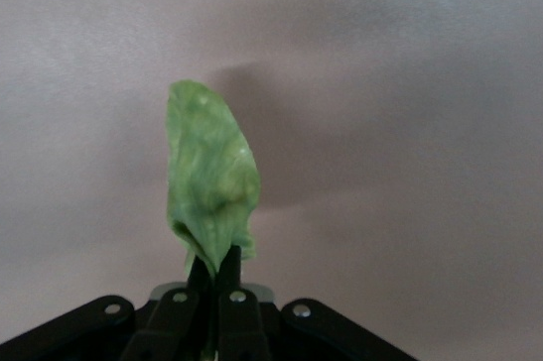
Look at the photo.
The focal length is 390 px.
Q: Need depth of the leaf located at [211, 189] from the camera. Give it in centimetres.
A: 15.8
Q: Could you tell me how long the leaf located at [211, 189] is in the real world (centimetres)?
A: 7.8
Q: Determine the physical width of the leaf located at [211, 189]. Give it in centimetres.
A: 4.0
